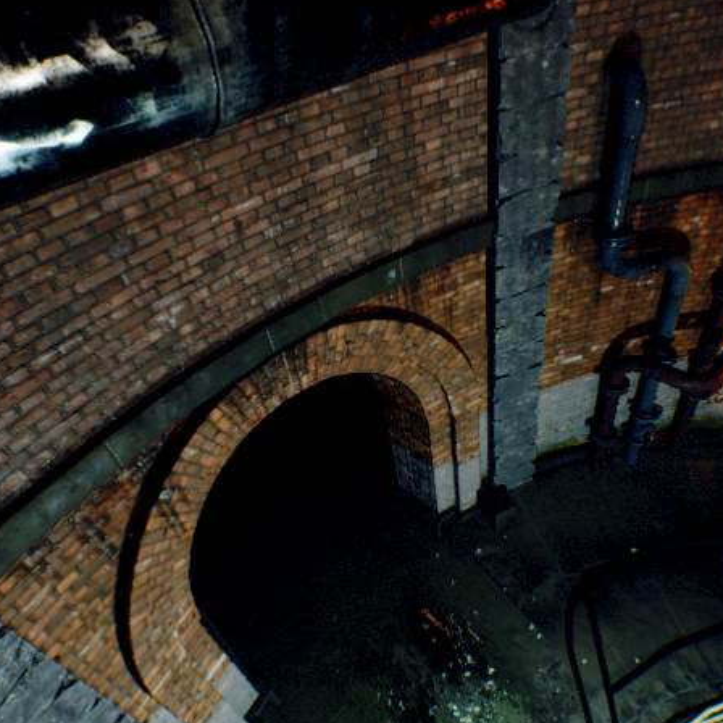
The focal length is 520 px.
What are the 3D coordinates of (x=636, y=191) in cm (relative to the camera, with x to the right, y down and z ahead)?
(282, -175, 513)

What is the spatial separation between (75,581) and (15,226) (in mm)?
2454

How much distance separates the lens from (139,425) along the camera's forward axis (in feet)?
11.9

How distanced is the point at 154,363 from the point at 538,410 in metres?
5.00

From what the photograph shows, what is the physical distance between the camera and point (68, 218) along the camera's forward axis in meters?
2.93

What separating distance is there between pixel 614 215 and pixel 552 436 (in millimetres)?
3757

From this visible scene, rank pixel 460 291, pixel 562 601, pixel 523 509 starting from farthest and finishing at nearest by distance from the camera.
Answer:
pixel 523 509 → pixel 562 601 → pixel 460 291

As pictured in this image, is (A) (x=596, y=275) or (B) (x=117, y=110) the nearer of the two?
(B) (x=117, y=110)

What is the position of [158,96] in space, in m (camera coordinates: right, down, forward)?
(-0.59, -0.79, 1.51)

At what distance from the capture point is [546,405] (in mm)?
7154

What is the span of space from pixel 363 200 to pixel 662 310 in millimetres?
4359

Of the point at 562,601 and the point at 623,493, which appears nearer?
the point at 562,601

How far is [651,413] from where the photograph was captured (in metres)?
7.06

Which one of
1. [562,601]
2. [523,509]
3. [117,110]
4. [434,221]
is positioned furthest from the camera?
[523,509]

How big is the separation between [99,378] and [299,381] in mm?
1812

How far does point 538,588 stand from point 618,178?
5.31 metres

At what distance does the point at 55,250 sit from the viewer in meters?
2.94

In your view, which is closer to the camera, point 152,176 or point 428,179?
point 152,176

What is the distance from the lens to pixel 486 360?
20.3 feet

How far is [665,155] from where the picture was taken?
198 inches

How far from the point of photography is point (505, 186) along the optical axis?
4608 mm

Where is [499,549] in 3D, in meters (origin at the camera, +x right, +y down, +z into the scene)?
(1.99, 2.66, 7.43)

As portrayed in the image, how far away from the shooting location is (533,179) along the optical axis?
184 inches
